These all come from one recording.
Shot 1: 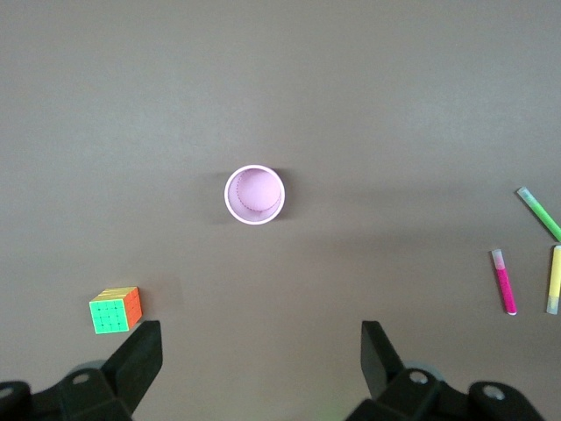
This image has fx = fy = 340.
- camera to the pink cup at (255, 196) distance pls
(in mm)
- Depth: 598 millimeters.
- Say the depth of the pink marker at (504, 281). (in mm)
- About 626 millimeters from the camera.
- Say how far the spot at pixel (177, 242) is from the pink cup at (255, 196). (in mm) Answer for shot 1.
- Roughly 168 millimeters in a straight line.
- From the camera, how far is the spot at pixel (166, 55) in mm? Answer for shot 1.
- Roughly 567 millimeters.
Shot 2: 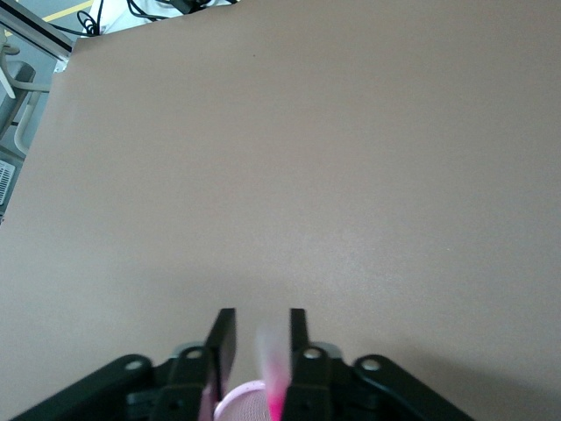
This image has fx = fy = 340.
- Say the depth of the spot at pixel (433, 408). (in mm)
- It's 90 millimeters away.
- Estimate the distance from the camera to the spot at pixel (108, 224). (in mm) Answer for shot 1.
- The spot at pixel (108, 224) sits about 614 millimeters away.
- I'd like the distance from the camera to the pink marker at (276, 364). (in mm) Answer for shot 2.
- Looks like 299 millimeters.
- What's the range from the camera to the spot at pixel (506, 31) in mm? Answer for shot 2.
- It's roughly 281 millimeters from the lens.
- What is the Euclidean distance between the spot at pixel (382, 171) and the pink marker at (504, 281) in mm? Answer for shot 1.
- Best guess: 310 millimeters.
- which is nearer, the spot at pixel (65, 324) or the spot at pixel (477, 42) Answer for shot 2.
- It's the spot at pixel (477, 42).
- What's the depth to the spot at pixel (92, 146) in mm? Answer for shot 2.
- About 523 millimeters from the camera.
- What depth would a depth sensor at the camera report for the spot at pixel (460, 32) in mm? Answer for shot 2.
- The spot at pixel (460, 32) sits about 298 millimeters away.
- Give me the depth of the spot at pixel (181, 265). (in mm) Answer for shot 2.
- Close to 378 millimeters.
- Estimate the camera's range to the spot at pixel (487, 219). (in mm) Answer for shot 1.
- I'd say 614 millimeters.
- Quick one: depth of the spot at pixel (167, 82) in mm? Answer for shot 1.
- 574 millimeters.
